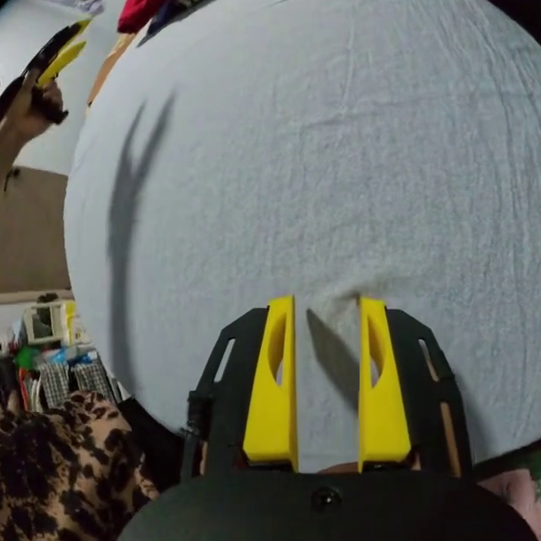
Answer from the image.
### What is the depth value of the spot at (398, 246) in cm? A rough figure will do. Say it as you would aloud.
Sixteen centimetres

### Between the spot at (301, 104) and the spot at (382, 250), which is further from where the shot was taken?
The spot at (301, 104)

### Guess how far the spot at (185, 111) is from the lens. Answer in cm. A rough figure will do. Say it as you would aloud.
Twenty-nine centimetres

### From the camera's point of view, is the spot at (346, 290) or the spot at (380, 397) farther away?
The spot at (346, 290)

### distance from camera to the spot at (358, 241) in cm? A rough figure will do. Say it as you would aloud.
Seventeen centimetres

